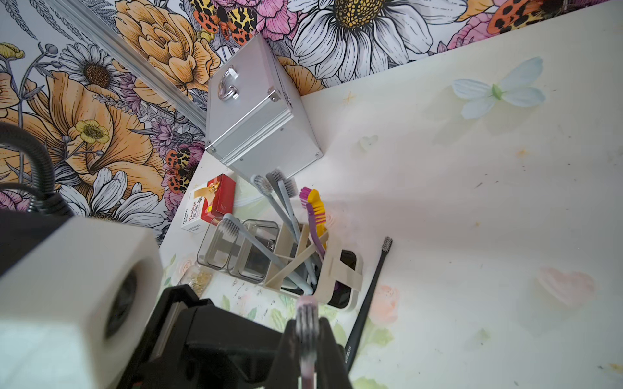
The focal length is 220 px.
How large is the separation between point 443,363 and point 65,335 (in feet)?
1.01

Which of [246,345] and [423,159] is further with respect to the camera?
[423,159]

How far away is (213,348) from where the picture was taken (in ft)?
0.34

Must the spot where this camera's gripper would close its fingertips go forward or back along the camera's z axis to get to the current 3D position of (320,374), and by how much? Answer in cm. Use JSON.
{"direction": "back", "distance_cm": 2.6}

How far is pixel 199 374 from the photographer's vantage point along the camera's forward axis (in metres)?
0.11

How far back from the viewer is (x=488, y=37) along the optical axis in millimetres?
385

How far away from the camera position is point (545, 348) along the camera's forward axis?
8.03 inches

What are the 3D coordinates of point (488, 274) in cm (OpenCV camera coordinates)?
(20.7, 7.5, 24.6)

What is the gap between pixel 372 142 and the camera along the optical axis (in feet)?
1.32

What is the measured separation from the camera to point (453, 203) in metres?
0.29

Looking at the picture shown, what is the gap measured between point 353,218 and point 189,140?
2.254ft

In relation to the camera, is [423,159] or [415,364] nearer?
[415,364]

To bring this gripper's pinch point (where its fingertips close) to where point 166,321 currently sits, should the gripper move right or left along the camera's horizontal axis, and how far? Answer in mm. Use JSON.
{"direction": "left", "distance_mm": 77}

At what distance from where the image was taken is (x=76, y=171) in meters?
0.55

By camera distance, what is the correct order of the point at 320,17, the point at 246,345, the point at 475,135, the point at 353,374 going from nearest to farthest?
the point at 246,345 < the point at 353,374 < the point at 475,135 < the point at 320,17

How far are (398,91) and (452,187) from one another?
0.709ft

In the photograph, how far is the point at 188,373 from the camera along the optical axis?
10.4 cm

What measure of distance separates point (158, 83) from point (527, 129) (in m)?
0.87

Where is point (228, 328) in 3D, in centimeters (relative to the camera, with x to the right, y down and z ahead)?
(-4.0, 6.0, 11.3)

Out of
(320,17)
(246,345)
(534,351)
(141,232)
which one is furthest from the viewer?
(320,17)

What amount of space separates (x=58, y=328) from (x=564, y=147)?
16.76 inches

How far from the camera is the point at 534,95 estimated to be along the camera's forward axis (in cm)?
29.5

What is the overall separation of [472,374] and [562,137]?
0.28m

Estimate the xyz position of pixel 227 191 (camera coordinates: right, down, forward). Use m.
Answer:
(-0.192, -0.026, 0.538)

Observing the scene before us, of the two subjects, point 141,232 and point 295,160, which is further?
point 295,160

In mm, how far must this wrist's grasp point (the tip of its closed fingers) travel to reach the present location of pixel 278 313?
294

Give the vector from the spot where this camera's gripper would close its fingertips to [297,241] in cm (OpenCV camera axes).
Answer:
(-1.0, -0.8, 16.5)
